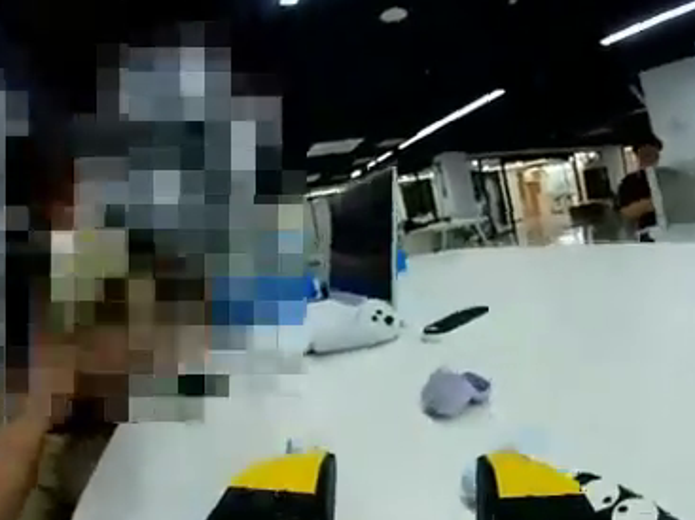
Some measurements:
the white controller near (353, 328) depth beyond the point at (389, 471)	32.0 centimetres.
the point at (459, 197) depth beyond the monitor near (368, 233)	443.3 centimetres.
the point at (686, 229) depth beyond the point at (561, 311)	53.2 centimetres.
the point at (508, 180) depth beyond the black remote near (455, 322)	438.8 centimetres.
